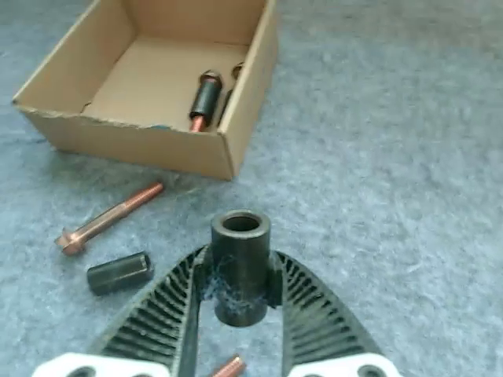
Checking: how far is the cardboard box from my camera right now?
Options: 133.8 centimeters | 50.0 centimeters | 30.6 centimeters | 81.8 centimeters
30.6 centimeters
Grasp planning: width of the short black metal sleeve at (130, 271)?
1.7 centimeters
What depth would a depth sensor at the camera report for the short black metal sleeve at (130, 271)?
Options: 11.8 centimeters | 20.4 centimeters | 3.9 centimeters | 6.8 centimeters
20.4 centimeters
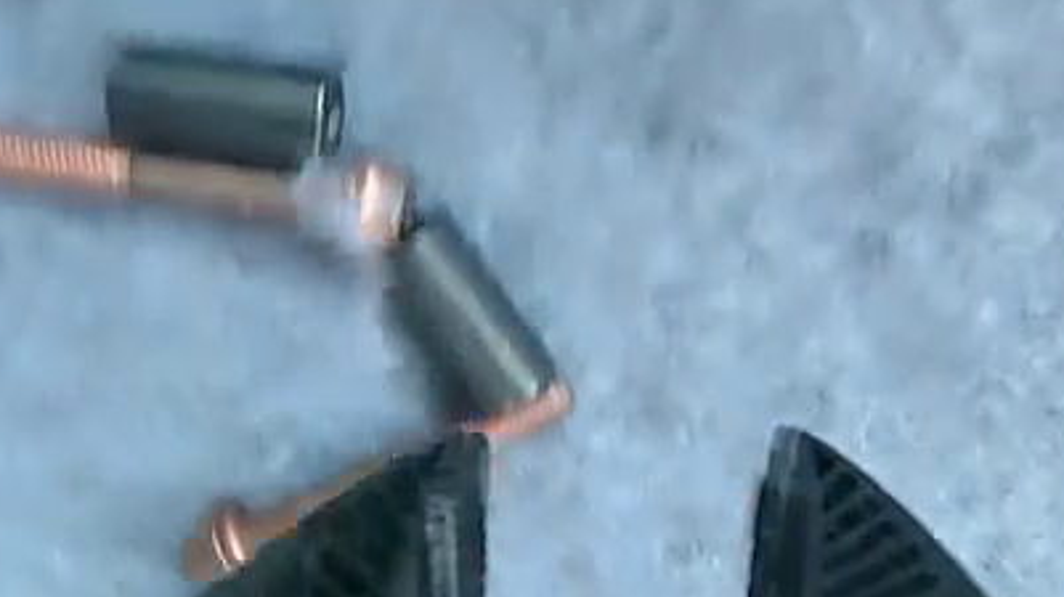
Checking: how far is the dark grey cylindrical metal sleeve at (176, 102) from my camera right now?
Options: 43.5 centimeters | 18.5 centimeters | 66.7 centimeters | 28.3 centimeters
18.5 centimeters
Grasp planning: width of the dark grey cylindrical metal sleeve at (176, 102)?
1.7 centimeters
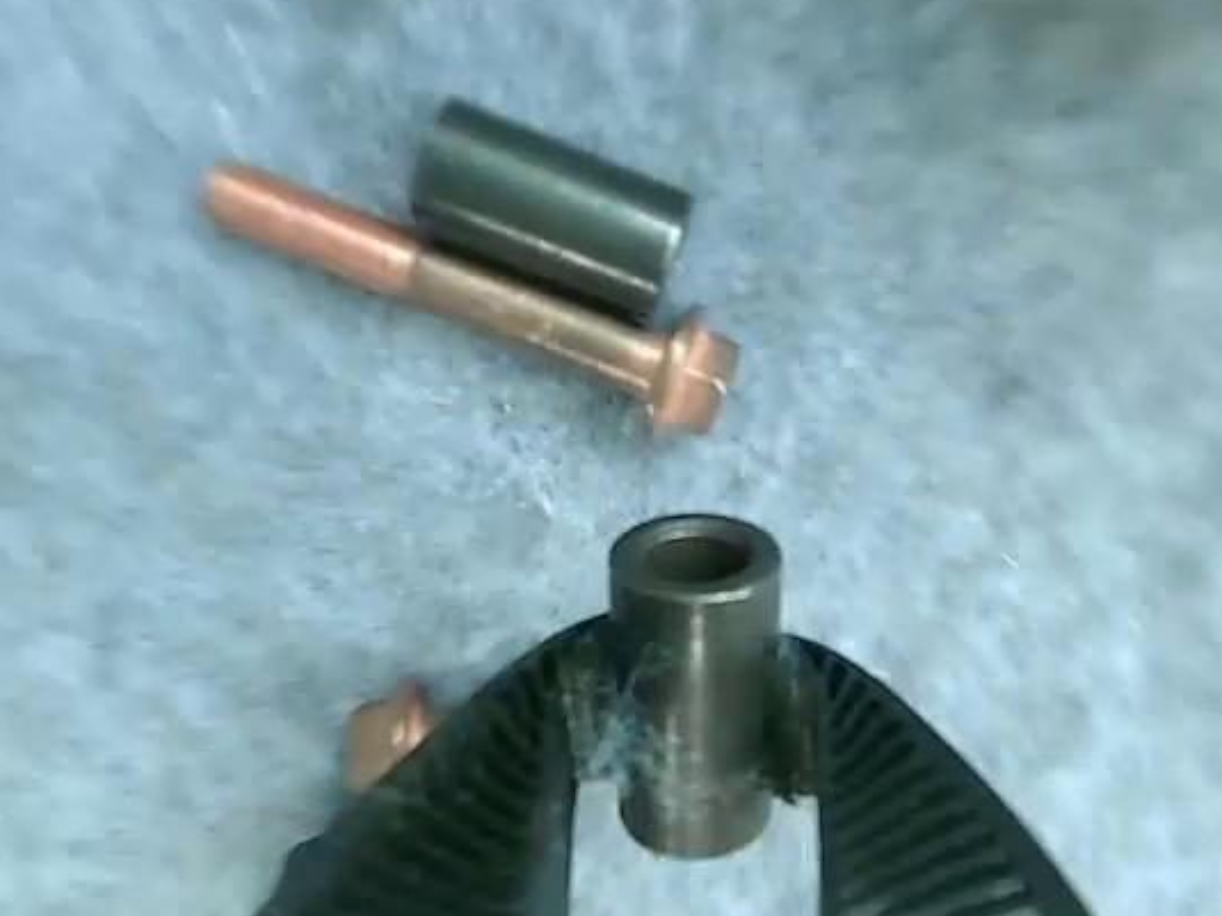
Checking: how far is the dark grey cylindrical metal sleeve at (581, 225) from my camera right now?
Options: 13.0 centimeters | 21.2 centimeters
13.0 centimeters
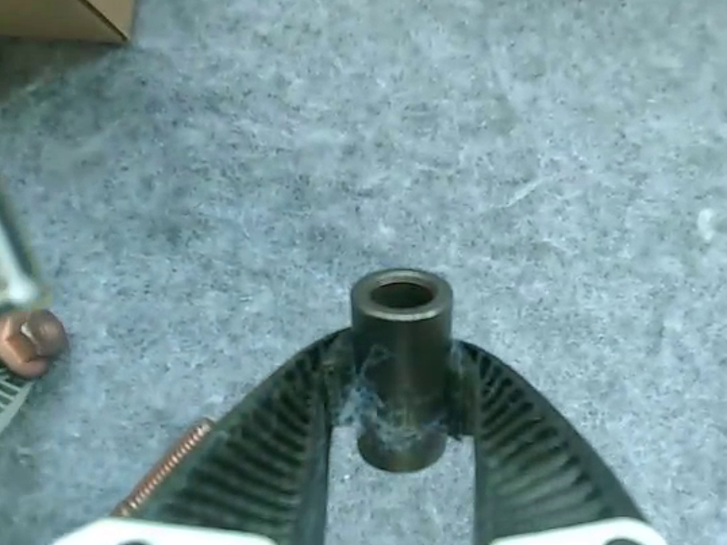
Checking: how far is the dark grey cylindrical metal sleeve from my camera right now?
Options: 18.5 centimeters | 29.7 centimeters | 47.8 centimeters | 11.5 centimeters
11.5 centimeters
